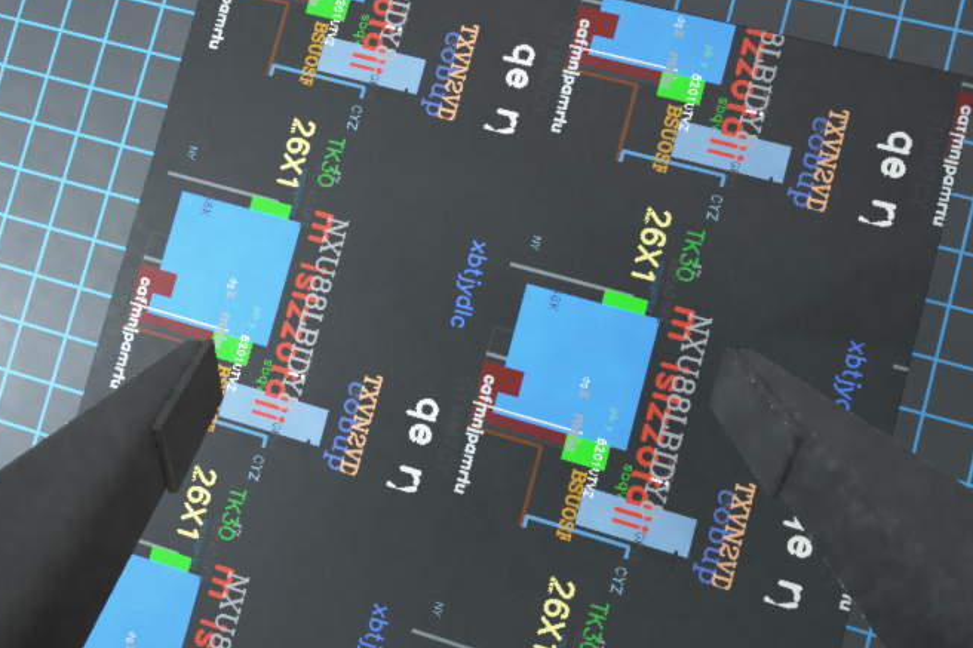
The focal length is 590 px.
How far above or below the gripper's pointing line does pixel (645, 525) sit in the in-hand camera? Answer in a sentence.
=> That's 5.7cm down, gripper frame.
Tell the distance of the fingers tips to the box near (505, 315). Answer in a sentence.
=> I'd put it at 4.4cm.
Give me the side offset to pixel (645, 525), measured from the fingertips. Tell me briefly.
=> Roughly 4.8cm right for pixel (645, 525).
